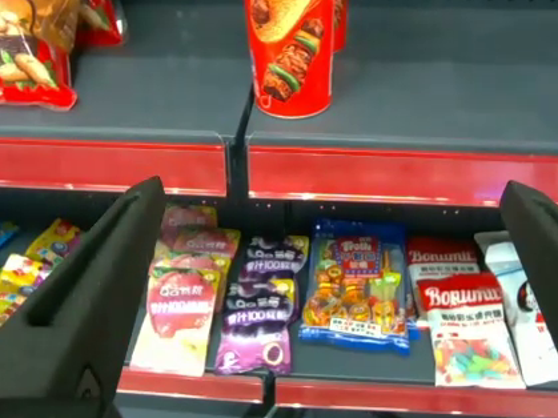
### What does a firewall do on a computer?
It monitors network traffic and blocks connections that aren't allowed.

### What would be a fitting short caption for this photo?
Snack packets on shelves

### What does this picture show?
It shows dark shelves with red edges holding colourful snack bags and a red canister, with dark gripper fingers at the left and right edges.

### How much more distant than the red can seen at <293, 33> is the point at <259, 369>? (in millimetres)
About 306 mm

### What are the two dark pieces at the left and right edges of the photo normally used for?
Gripping and picking things up

